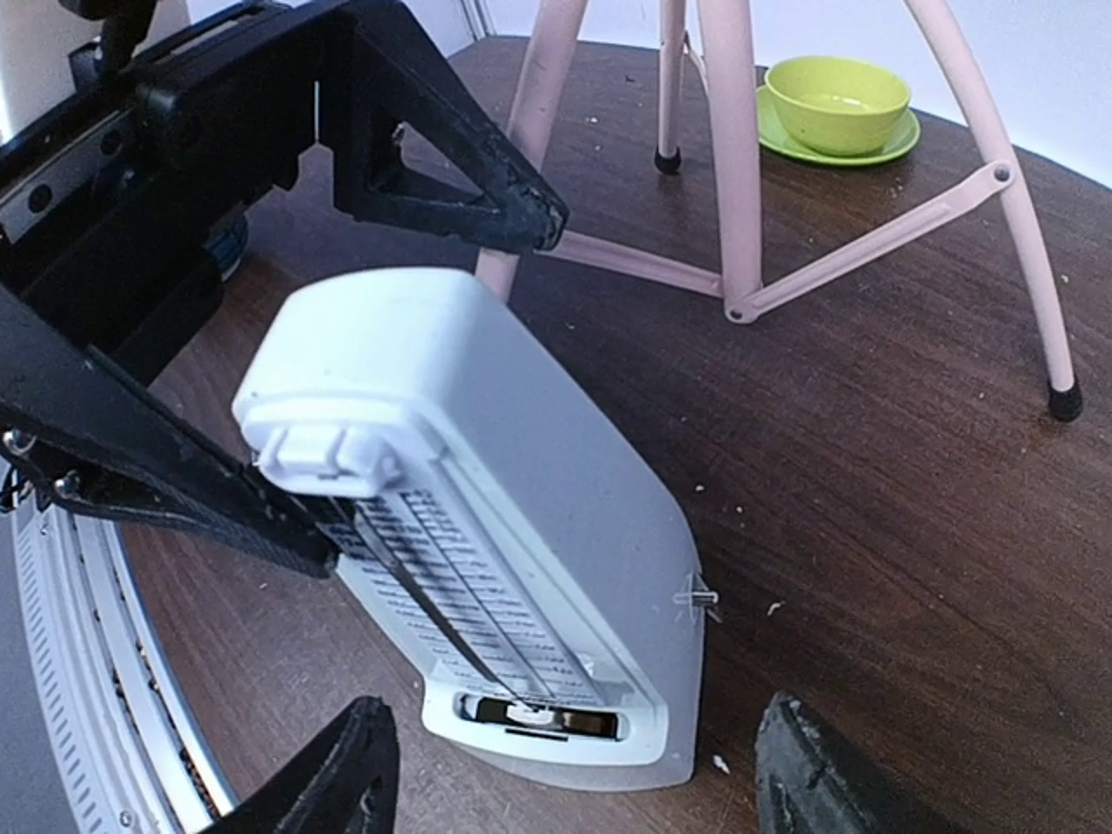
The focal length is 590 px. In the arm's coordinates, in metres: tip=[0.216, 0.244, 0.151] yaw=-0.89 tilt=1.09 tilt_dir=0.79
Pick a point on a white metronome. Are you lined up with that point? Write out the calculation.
White metronome: pixel (504, 504)
Going straight down, the gripper lands at: (630, 757)
Error right in the image ≈ -0.003 m
Error up in the image ≈ 0.028 m
Image right, in the arm's axes = (cos(yaw), sin(yaw)) = (cos(-0.89), sin(-0.89)) = (0.629, -0.777)
Image up, in the arm's axes = (-sin(yaw), cos(yaw)) = (0.777, 0.629)
Move = error right × image right + error up × image up = -0.003 × (0.629, -0.777) + 0.028 × (0.777, 0.629) = (0.020, 0.020) m
New position = tip + move = (0.216, 0.244) + (0.020, 0.020) = (0.236, 0.264) m
Length of the move = √(0.020² + 0.020²) = 0.028 m
Lined up (within 0.02 m)? 0.028 ≥ 0.02, so no
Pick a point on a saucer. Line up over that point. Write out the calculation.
Saucer: pixel (850, 158)
Going straight down, the gripper lands at: (630, 757)
Error right in the image ≈ 0.191 m
Error up in the image ≈ 0.365 m
Image right, in the arm's axes = (cos(yaw), sin(yaw)) = (cos(-0.89), sin(-0.89)) = (0.629, -0.777)
Image up, in the arm's axes = (-sin(yaw), cos(yaw)) = (0.777, 0.629)
Move = error right × image right + error up × image up = 0.191 × (0.629, -0.777) + 0.365 × (0.777, 0.629) = (0.404, 0.081) m
New position = tip + move = (0.216, 0.244) + (0.404, 0.081) = (0.620, 0.325) m
Length of the move = √(0.404² + 0.081²) = 0.412 m
Lined up before moving (within 0.02 m)? 0.412 ≥ 0.02, so no
